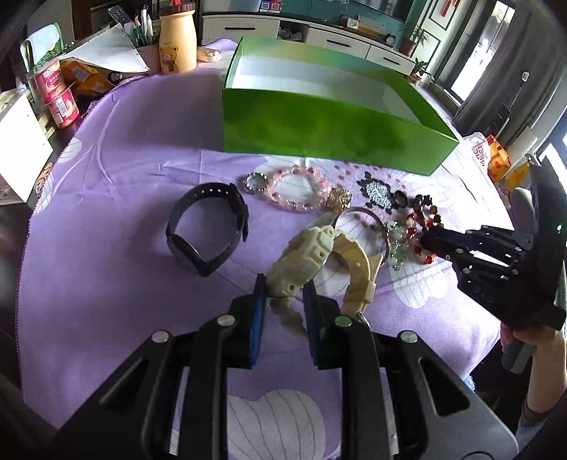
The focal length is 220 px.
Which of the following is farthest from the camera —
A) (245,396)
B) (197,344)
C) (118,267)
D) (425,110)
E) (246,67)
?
(246,67)

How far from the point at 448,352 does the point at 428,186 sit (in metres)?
0.209

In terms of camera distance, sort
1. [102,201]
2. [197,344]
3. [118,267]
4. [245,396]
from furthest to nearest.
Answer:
[102,201] → [118,267] → [245,396] → [197,344]

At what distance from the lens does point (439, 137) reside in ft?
0.617

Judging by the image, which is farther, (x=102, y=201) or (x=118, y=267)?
(x=102, y=201)

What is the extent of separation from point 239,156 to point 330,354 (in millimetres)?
186

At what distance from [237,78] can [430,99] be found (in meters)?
2.623

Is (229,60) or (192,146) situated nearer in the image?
(192,146)

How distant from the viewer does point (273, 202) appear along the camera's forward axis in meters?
0.185

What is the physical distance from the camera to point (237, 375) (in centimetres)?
11.6

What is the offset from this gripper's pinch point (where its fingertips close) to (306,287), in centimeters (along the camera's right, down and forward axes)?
(1.2, -0.3, -2.4)

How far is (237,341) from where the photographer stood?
0.070 m

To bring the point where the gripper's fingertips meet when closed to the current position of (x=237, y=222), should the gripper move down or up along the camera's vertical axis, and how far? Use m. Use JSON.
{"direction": "up", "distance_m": 0.037}

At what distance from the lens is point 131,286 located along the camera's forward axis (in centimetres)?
12.8

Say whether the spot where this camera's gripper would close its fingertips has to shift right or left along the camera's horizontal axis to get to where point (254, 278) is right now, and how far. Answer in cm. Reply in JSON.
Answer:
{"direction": "left", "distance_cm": 2.0}

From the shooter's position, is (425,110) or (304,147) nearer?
(304,147)

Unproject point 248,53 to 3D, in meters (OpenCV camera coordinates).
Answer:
(-0.054, -0.268, 0.260)

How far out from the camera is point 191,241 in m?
0.155

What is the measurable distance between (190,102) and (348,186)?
0.746 feet

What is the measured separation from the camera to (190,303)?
0.439 ft

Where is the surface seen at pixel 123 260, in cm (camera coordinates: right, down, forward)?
(-12.6, 2.8, 13.5)

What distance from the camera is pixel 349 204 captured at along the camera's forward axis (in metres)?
0.200

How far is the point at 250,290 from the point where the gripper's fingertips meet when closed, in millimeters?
31

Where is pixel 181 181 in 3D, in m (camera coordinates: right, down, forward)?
(-0.091, -0.039, 0.178)

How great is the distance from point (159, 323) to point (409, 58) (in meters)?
2.641

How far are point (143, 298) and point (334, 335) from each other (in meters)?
0.132

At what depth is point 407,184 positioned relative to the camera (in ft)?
0.769
